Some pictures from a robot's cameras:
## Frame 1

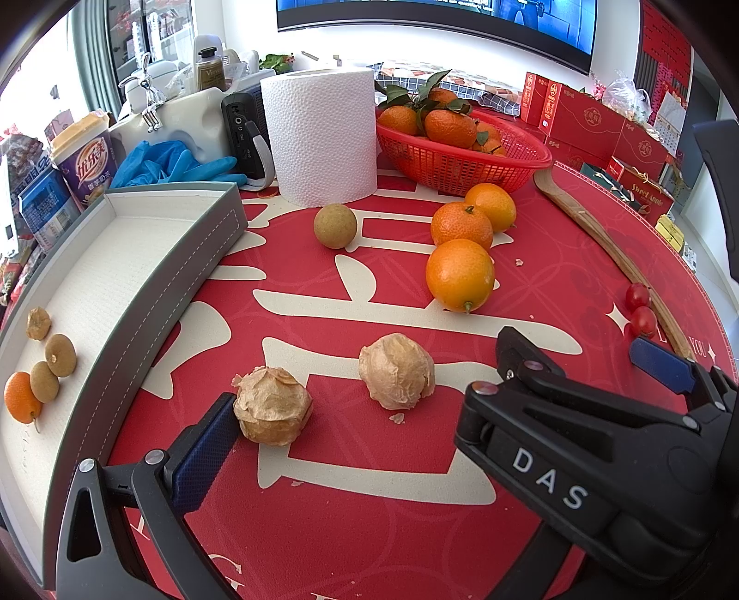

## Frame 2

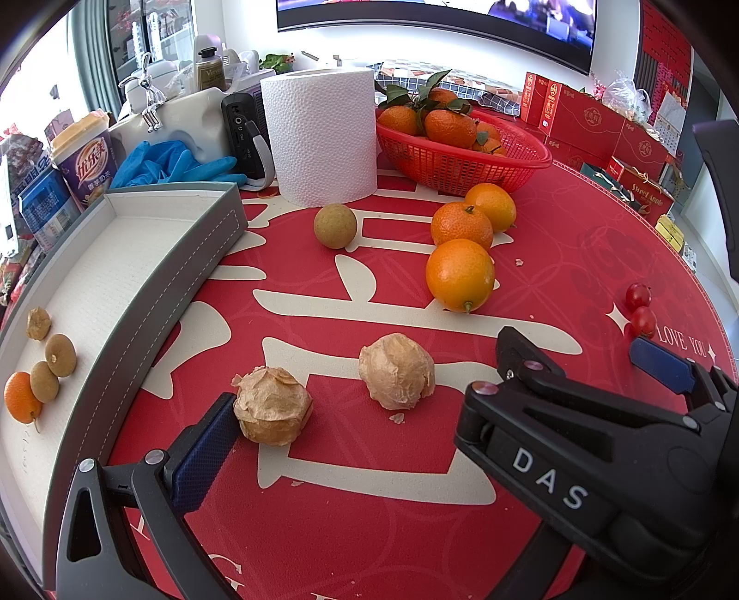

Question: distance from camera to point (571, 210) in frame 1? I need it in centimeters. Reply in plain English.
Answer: Roughly 20.2 cm.

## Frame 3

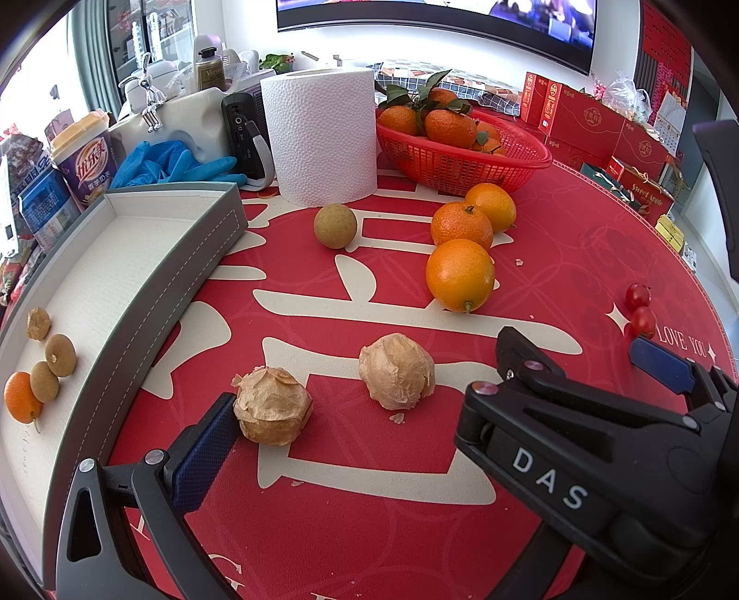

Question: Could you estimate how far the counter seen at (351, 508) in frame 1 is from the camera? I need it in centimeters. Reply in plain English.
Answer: I'd say 8.9 cm.

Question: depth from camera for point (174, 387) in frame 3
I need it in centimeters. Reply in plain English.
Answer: Approximately 11.5 cm.

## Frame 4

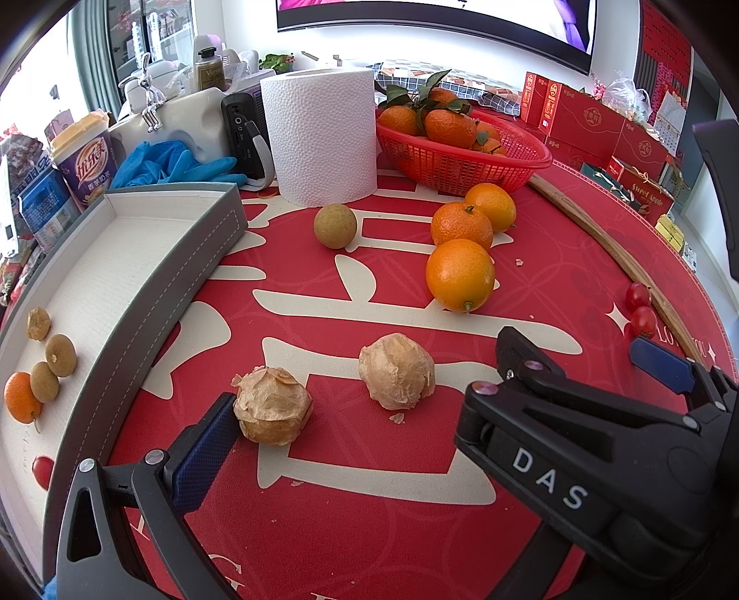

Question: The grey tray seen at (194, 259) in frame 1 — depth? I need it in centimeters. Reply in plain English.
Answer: Roughly 13.5 cm from the viewpoint.

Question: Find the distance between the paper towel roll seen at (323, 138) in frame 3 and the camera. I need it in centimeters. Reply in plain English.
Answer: Around 15.5 cm.

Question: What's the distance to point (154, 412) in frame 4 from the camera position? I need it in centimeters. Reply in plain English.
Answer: I'd say 10.7 cm.

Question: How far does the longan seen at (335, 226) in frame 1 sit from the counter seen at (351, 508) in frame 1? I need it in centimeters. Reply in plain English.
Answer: Roughly 13.8 cm in a straight line.

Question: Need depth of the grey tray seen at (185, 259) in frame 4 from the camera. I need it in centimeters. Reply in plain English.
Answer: About 12.8 cm.

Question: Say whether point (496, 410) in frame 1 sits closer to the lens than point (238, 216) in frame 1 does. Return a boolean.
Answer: true

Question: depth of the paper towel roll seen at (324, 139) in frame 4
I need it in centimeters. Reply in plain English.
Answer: Estimated at 15.5 cm.

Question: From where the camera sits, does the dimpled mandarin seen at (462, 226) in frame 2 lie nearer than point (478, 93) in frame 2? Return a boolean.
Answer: true

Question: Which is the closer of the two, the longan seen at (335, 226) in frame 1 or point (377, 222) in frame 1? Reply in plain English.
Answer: the longan seen at (335, 226) in frame 1

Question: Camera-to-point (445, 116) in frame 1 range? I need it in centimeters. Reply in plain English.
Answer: Roughly 16.6 cm from the viewpoint.

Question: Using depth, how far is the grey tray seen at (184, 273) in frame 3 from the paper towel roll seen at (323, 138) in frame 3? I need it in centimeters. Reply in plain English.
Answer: Somewhere around 11.7 cm.

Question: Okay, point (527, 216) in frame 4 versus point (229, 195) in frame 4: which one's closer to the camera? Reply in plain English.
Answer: Point (229, 195) in frame 4 is closer.

